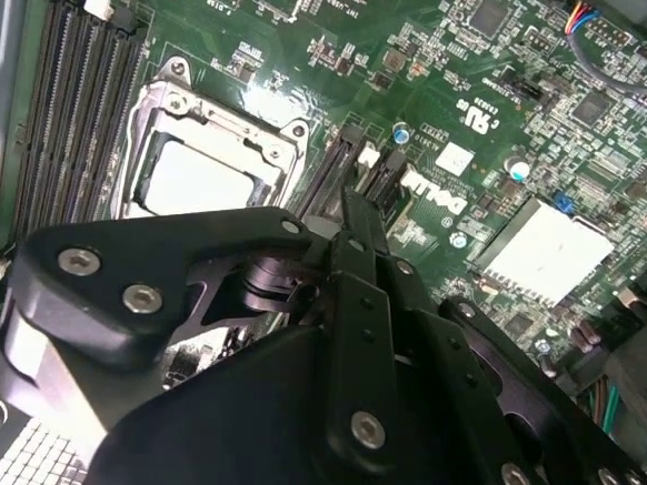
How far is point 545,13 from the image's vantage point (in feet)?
0.537

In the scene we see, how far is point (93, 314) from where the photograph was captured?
66 millimetres

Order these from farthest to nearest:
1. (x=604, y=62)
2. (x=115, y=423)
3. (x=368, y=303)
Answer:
(x=604, y=62) → (x=368, y=303) → (x=115, y=423)

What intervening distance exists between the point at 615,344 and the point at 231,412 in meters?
0.232

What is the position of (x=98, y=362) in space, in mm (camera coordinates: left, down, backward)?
(36, 19, -69)

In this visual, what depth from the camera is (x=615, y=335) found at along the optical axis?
0.229m

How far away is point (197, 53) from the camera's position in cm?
17.8

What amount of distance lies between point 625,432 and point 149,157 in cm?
26.1

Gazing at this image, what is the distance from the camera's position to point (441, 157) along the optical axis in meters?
0.195

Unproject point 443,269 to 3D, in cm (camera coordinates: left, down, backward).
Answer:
(-6.1, 1.4, -22.6)

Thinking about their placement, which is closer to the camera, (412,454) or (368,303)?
(412,454)

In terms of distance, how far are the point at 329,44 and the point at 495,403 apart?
0.474 ft

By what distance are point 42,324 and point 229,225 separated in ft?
0.150

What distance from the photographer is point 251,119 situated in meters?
0.190

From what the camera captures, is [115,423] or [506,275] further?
[506,275]

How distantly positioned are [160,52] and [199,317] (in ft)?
0.424

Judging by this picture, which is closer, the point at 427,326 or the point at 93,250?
the point at 93,250

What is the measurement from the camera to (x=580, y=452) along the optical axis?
8.8 cm

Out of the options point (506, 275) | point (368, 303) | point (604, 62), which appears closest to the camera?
point (368, 303)

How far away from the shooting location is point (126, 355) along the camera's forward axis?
0.225ft

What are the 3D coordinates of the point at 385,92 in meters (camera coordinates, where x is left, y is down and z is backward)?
(-0.026, -0.062, -0.182)

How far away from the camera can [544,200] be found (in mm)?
202
